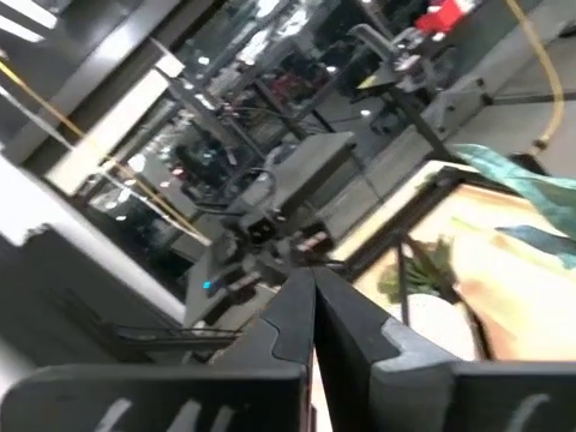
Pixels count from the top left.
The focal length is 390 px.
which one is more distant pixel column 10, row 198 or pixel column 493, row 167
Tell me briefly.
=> Pixel column 10, row 198 is further.
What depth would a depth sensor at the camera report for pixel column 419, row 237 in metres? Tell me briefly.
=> I'd say 0.75 metres.
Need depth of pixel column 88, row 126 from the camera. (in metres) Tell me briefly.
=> Pixel column 88, row 126 sits about 3.48 metres away.
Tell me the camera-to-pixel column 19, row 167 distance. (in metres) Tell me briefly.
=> It's 3.45 metres away.
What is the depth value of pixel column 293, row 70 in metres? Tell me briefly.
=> It's roughly 3.86 metres from the lens.
